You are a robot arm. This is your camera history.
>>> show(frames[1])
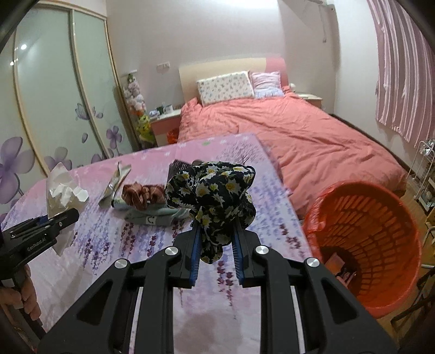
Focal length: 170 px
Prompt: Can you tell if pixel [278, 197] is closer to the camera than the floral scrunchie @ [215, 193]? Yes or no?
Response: no

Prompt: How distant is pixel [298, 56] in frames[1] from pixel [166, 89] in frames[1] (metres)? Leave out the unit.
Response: 2.04

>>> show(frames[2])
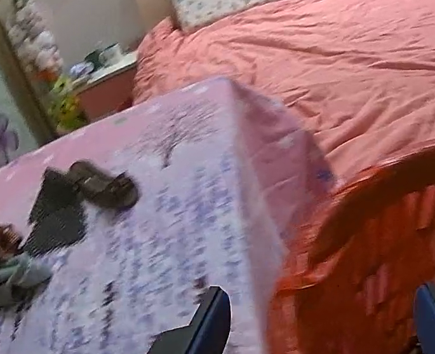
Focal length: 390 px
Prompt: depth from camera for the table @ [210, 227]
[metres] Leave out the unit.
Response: 0.26

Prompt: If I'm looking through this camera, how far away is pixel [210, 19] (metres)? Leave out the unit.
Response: 1.92

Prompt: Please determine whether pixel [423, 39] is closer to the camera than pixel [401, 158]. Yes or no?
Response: no

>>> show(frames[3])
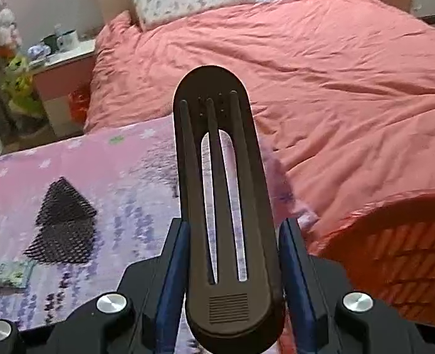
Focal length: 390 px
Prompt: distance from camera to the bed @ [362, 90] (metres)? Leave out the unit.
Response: 1.06

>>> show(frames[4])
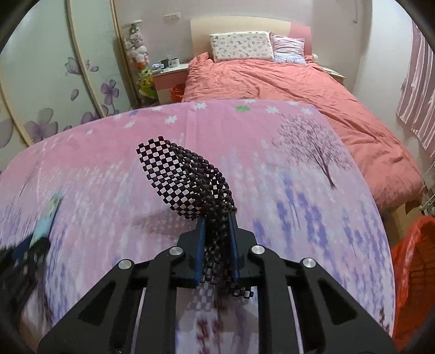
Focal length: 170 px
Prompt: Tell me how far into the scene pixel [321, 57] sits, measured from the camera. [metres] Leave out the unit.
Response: 1.57

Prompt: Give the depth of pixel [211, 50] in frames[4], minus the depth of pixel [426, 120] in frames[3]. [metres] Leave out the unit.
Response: 0.60

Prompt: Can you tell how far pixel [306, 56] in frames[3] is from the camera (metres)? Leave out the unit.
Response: 1.33

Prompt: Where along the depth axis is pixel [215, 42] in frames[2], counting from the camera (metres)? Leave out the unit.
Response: 1.65

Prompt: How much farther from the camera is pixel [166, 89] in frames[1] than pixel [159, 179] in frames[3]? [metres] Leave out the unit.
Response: 1.56

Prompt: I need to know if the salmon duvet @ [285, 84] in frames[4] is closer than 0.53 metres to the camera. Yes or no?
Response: no

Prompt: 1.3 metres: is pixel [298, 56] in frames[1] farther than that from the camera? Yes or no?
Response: yes

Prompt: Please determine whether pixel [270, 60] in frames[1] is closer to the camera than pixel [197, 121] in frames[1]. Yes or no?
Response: no

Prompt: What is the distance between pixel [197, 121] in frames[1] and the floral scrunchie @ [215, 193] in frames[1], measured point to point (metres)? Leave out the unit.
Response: 1.42

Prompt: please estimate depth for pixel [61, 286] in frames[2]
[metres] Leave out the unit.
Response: 0.27

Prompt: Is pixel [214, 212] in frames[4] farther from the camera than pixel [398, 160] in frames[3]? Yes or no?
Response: no

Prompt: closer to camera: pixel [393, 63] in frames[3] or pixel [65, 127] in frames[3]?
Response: pixel [393, 63] in frames[3]

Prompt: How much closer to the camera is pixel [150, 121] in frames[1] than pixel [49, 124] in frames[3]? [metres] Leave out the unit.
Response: 0.35

